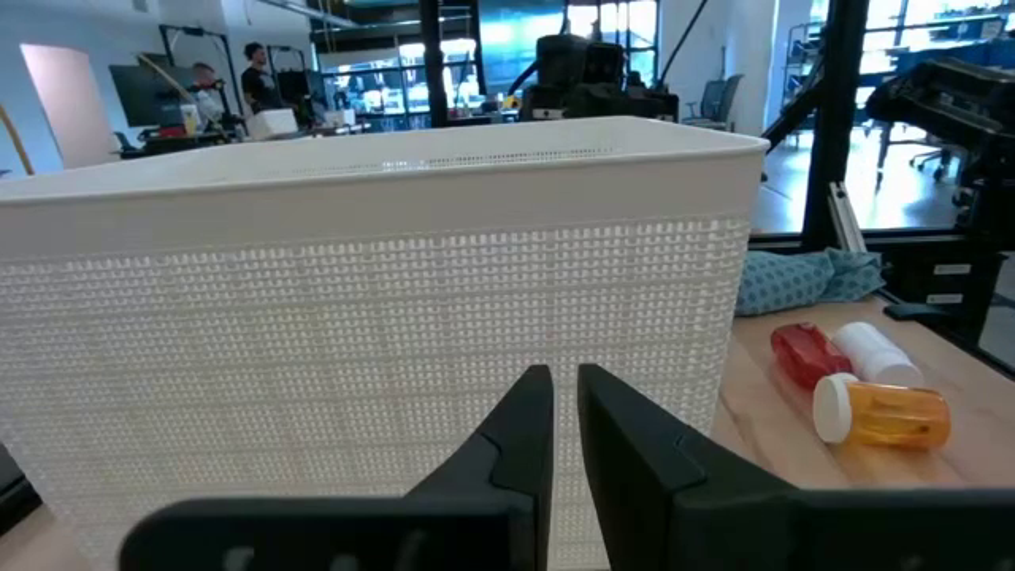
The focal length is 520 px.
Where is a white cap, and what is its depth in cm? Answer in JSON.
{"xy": [833, 410], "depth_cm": 35.6}
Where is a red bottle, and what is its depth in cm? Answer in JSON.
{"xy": [809, 357], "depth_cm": 41.8}
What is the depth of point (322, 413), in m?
0.19
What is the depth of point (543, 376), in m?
0.10
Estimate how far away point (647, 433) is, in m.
0.07
